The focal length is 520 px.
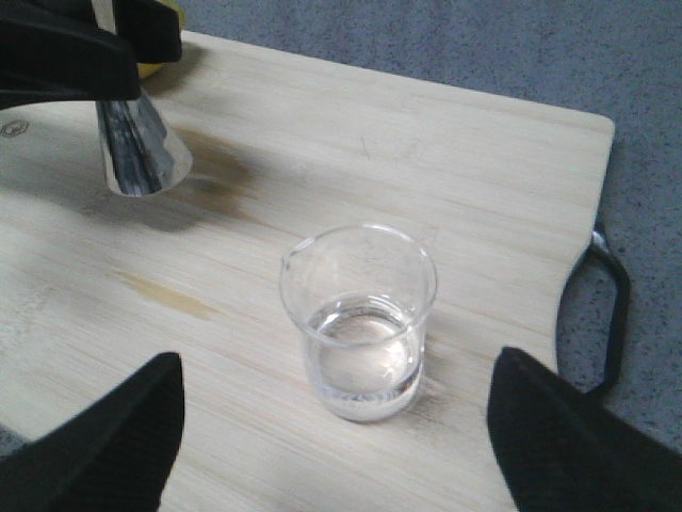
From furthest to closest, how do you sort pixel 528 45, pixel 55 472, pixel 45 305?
pixel 528 45 > pixel 45 305 > pixel 55 472

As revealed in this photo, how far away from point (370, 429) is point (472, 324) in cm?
6.2

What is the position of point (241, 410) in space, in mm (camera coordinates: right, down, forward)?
(-39, 63, 199)

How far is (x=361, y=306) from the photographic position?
21.9 centimetres

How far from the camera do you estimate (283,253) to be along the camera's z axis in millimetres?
251

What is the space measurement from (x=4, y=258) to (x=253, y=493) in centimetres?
17.4

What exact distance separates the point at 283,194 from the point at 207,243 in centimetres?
4.9

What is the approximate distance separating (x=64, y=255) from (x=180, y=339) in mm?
83

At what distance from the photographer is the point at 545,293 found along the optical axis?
227mm

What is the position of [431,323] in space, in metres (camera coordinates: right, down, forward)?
(0.036, 0.033, 0.221)

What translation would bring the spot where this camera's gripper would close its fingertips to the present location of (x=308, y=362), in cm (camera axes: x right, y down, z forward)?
(-1.5, 1.5, 9.0)

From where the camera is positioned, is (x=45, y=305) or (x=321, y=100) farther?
(x=321, y=100)

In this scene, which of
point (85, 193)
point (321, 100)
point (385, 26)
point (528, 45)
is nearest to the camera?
point (85, 193)

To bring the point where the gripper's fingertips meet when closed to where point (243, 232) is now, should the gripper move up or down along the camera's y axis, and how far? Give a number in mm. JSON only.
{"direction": "up", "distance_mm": 38}

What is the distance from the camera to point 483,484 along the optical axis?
0.177 meters

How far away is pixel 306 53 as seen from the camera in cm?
40.5

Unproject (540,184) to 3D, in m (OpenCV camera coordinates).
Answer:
(0.102, -0.031, 0.272)

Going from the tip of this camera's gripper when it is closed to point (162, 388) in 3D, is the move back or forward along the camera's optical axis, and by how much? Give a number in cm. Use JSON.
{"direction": "back", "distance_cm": 1.9}

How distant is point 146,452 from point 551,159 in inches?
10.04

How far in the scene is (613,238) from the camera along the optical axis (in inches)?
10.61

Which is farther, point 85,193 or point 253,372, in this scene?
point 85,193

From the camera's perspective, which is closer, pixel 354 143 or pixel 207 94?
pixel 354 143

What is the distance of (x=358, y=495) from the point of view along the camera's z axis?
177mm

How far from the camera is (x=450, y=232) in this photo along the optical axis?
0.254m

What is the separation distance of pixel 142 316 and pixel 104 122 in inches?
3.37

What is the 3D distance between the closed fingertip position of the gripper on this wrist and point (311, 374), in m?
0.092

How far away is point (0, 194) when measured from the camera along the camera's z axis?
0.942 feet
